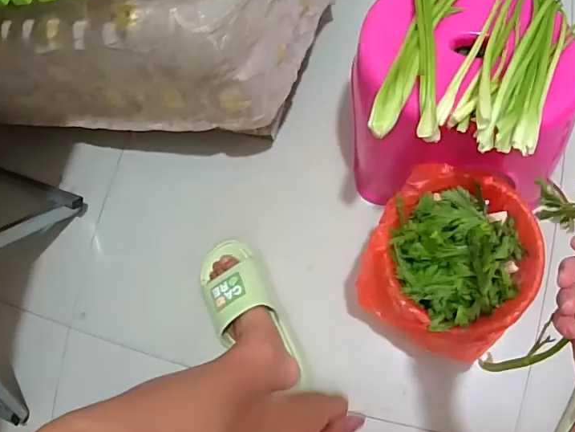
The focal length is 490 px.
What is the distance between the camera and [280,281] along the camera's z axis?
79.8 cm

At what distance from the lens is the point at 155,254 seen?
87.9cm

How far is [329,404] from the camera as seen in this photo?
326mm

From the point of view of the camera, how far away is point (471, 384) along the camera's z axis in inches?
27.57

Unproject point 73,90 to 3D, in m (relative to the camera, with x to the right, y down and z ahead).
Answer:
(-0.362, -0.219, 0.761)

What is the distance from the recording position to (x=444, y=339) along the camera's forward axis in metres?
0.57

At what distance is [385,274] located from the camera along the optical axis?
1.929 feet

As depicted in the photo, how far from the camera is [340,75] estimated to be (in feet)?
2.90

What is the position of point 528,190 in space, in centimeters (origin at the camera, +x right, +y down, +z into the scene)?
(32.5, -4.3, 61.6)

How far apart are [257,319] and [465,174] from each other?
13.81 inches

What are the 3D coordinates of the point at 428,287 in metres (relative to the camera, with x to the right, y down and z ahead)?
(0.168, 0.083, 0.565)

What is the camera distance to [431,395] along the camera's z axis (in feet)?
2.34

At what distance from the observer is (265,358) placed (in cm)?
65.3
